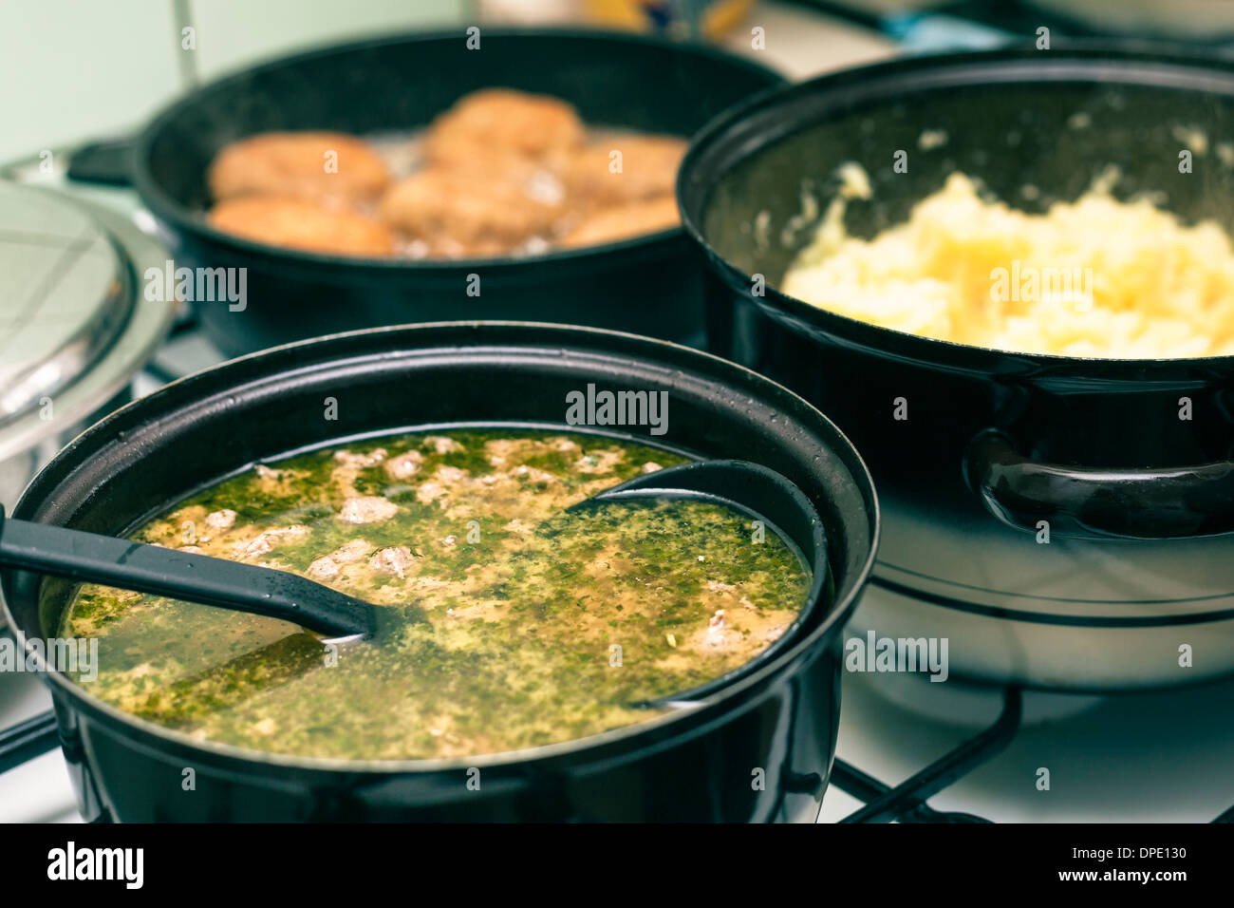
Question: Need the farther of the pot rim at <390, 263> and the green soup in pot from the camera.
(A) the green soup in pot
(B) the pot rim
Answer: (B)

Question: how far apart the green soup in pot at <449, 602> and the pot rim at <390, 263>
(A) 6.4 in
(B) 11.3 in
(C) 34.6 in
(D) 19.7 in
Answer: (A)

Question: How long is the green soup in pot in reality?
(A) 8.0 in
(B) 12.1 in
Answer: (A)

